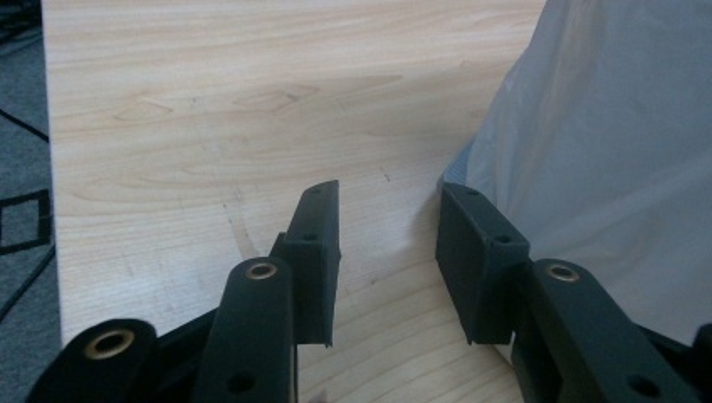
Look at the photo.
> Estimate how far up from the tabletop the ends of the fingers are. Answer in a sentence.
The fingertips are 8.2 cm off the tabletop.
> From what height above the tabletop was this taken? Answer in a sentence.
The lens's height over the tabletop is 17.6 cm.
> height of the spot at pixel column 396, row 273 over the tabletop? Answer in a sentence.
The spot at pixel column 396, row 273 is 0.0 cm above the tabletop.
